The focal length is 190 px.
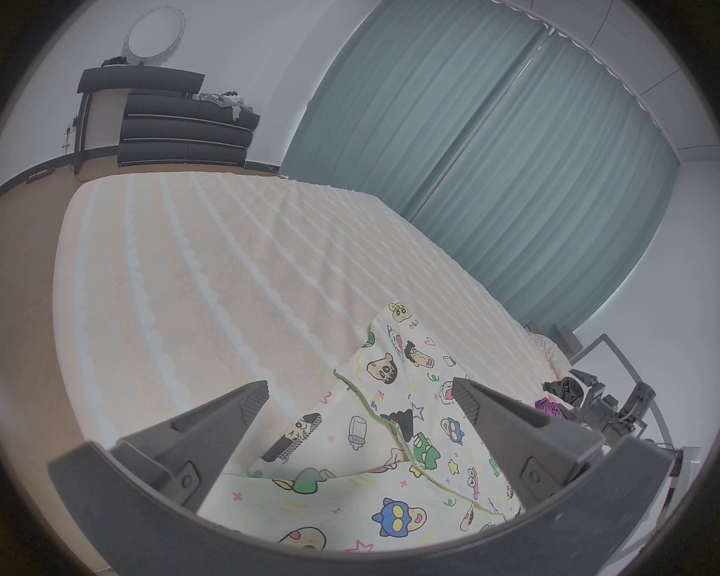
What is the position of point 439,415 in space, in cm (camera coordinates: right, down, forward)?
(11.7, 18.5, 23.8)

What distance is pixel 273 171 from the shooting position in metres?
1.908

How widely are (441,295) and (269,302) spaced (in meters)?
0.509

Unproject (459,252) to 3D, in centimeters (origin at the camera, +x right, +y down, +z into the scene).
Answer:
(77.5, -27.1, 138.7)

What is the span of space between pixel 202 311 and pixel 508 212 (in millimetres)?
1667

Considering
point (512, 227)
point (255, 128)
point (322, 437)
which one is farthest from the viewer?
point (255, 128)

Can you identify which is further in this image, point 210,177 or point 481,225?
point 481,225

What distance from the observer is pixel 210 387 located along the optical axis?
13.6cm

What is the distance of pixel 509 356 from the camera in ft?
1.827

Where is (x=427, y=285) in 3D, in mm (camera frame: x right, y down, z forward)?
(209, -7, 578)

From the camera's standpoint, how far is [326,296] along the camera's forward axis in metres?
0.308

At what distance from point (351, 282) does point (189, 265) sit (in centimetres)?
26.7

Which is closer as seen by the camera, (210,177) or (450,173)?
(210,177)

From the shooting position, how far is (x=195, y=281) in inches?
7.73

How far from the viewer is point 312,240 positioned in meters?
0.411

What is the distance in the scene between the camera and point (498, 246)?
1.236 m

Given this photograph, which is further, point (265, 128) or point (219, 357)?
point (265, 128)

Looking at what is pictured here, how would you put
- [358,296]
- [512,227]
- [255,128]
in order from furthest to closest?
[255,128] → [512,227] → [358,296]

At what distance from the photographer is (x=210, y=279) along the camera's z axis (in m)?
0.210

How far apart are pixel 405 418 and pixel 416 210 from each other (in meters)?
1.507

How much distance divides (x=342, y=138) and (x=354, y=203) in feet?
3.772

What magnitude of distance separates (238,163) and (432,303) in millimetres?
2123

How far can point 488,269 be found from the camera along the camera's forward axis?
4.324 feet
